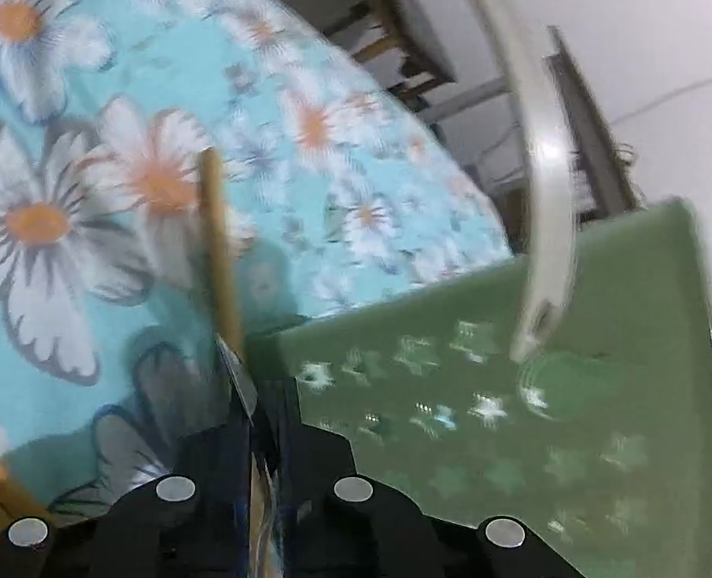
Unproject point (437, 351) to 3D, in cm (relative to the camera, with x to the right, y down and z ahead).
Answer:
(2.4, 1.8, 14.1)

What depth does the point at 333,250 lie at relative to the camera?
230mm

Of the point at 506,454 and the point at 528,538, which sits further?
the point at 506,454

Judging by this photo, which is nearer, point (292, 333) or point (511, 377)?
point (511, 377)

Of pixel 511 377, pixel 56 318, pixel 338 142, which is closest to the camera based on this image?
pixel 56 318

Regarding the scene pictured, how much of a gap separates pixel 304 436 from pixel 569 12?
6.224 feet

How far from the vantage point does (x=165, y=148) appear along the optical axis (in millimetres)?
149

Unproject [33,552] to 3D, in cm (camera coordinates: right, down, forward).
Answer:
(-4.6, 4.0, 5.2)

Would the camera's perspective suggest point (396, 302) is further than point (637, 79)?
No

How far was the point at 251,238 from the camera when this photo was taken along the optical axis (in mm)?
177

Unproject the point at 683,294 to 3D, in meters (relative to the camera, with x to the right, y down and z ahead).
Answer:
(0.087, 0.002, 0.107)

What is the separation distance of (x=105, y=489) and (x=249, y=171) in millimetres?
133

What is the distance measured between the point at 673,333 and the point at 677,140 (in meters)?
2.466

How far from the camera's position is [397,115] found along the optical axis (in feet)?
1.216

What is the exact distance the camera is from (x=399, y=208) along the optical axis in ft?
1.060

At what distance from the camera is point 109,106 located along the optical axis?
0.130 meters

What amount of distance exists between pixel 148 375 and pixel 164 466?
0.084 feet

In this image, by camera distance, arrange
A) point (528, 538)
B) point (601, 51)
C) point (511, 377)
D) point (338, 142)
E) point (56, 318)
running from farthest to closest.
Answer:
1. point (601, 51)
2. point (338, 142)
3. point (511, 377)
4. point (56, 318)
5. point (528, 538)

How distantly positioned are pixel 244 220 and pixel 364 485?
0.121 metres

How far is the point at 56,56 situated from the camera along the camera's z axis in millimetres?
113

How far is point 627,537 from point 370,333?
0.107 metres

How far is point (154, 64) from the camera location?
0.500ft

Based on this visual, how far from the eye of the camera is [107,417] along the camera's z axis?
10.5 centimetres
